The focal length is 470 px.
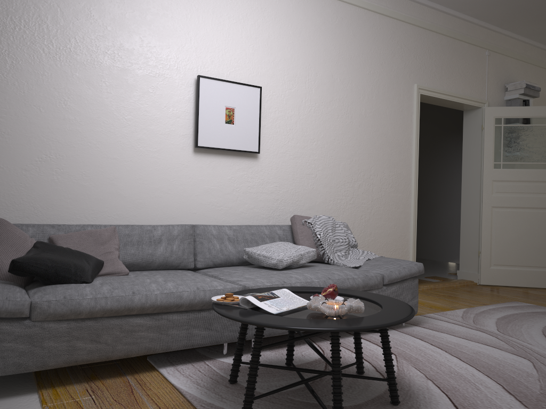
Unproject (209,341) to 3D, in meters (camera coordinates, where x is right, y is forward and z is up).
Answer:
(-0.46, 2.64, -0.76)

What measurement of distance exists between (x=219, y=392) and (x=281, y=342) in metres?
0.43

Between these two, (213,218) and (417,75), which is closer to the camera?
(213,218)

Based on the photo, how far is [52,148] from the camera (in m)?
3.23

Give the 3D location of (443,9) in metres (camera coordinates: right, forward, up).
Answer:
(1.71, 5.33, 2.21)

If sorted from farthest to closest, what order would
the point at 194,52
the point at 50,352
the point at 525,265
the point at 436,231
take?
the point at 436,231
the point at 525,265
the point at 194,52
the point at 50,352

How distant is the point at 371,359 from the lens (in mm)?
2779

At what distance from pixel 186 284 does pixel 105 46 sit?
1.92 m

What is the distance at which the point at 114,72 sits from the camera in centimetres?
345

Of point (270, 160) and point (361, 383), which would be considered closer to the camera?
point (361, 383)

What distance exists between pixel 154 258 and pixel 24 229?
2.63ft

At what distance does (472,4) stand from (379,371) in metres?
4.40

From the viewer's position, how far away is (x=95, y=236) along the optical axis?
2990 mm

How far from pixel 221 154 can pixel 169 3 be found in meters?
1.23

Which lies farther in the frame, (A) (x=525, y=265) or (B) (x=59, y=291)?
(A) (x=525, y=265)

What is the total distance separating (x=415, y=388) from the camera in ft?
7.68

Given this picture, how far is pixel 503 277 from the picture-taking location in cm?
568

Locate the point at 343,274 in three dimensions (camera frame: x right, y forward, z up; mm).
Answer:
(351, 3239, -477)

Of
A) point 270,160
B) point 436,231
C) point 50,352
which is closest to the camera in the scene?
point 50,352

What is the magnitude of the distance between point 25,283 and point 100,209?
0.93m

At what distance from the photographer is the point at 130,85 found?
351cm

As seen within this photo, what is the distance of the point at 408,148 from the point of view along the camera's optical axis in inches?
201

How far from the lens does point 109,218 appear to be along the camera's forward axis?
3.44 m
